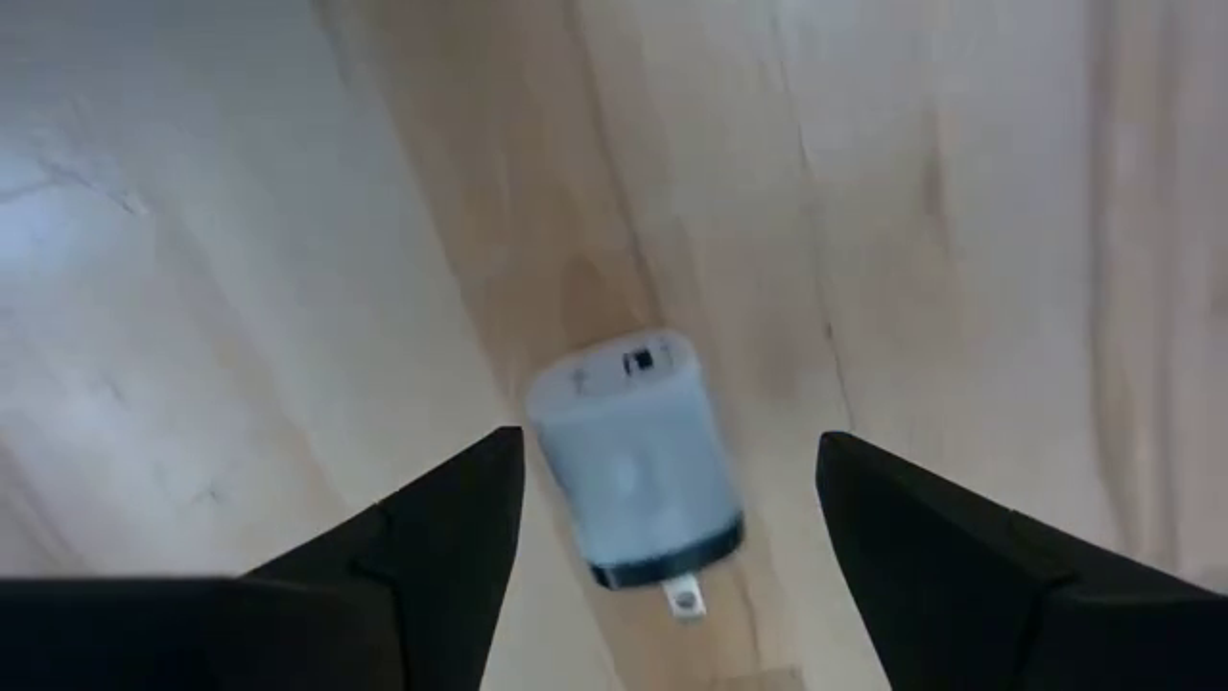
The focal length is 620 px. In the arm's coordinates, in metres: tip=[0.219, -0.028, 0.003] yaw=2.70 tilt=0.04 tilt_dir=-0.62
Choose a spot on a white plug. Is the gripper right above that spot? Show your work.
White plug: pixel (634, 463)
Going straight down, the gripper lands at: (674, 453)
Gap right in the image ~ -0.007 m
Gap up in the image ~ 0.006 m
Image right, in the arm's axes = (cos(yaw), sin(yaw)) = (cos(2.70), sin(2.70)) = (-0.904, 0.427)
Image up, in the arm's axes = (-sin(yaw), cos(yaw)) = (-0.427, -0.904)
Move = gap right * image right + gap up * image up = -0.007 * (-0.904, 0.427) + 0.006 * (-0.427, -0.904) = (0.004, -0.008) m
New position = tip + move = (0.219, -0.028) + (0.004, -0.008) = (0.223, -0.036) m
Length of the move = sqrt(0.004**2 + (-0.008)**2) = 0.009 m
Lined up (within 0.02 m)? 0.009 < 0.02, so yes
